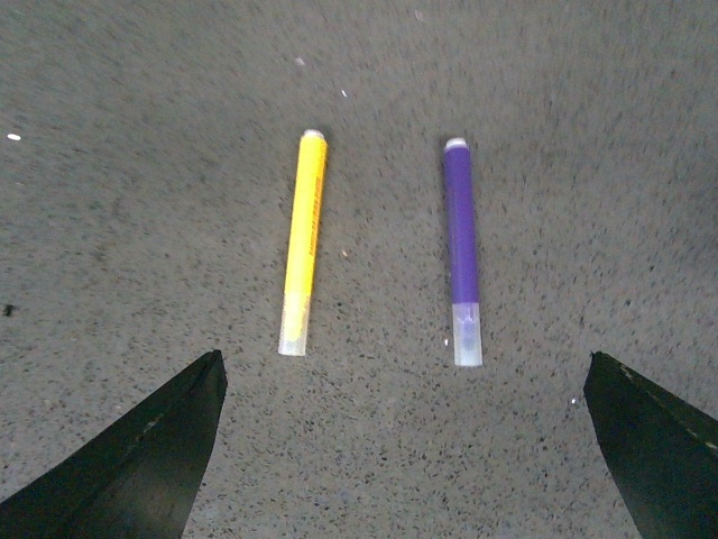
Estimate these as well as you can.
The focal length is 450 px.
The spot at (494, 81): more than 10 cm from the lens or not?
yes
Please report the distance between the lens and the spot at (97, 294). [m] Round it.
0.26 m
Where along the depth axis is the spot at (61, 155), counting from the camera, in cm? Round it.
27 cm
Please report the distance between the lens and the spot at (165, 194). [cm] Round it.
27 cm
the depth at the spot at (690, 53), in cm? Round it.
27 cm
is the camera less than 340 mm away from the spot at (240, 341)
yes
